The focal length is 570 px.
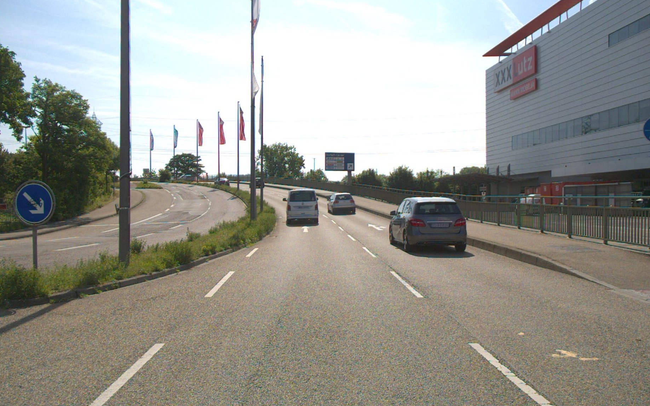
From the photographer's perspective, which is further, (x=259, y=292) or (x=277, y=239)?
(x=277, y=239)

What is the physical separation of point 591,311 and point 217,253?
9209 mm

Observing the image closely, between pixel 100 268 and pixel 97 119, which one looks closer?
pixel 100 268

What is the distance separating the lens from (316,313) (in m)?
7.42

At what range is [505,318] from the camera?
7.21 meters

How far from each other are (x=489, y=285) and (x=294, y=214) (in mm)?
22928

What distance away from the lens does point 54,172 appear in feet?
140

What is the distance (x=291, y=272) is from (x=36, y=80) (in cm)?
3615

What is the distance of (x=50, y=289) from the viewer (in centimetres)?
874

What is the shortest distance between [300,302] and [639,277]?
6.71 m

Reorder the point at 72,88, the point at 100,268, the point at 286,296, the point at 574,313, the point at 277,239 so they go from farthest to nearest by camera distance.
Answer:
the point at 72,88 > the point at 277,239 > the point at 100,268 > the point at 286,296 > the point at 574,313

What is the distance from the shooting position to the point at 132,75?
1165 cm

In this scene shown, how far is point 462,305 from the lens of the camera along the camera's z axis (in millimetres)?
8024

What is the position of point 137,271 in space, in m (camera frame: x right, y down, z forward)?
(-3.44, 1.20, 10.49)

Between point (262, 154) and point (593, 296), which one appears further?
point (262, 154)

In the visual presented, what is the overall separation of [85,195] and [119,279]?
138 feet

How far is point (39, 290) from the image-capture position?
8.56m

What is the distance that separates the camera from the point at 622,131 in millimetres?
72047

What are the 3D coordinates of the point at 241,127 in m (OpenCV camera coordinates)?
(-10.83, -9.39, 74.35)

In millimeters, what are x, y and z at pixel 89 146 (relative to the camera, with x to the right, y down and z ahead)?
(-19710, -4522, 47878)

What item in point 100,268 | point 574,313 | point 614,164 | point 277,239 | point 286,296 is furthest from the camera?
point 614,164

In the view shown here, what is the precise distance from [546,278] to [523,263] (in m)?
2.15

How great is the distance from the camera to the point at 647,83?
6723cm
